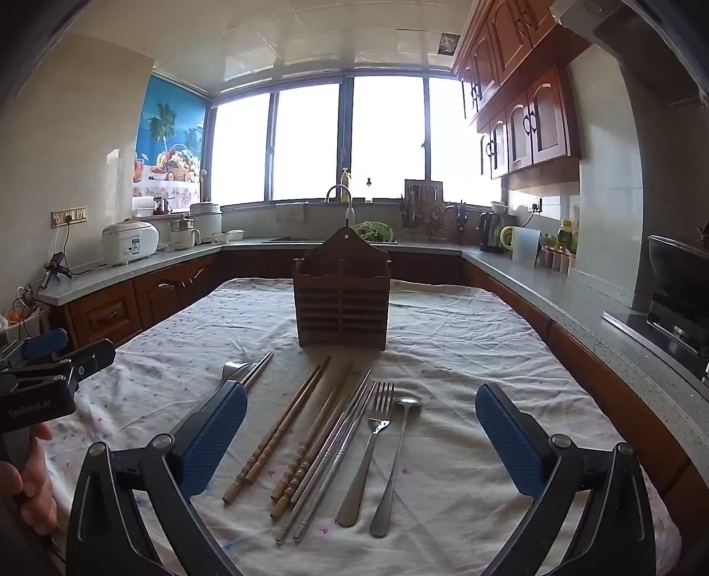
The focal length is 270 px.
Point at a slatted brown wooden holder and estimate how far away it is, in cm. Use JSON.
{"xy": [340, 278], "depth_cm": 39.8}
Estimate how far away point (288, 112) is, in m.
1.901
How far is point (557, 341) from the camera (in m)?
0.455
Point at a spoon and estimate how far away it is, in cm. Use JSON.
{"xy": [382, 516], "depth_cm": 15.6}
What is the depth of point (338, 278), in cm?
39.8
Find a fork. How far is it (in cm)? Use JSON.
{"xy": [380, 414], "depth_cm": 27.6}
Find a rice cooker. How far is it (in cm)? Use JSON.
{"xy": [138, 236], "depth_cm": 103.9}
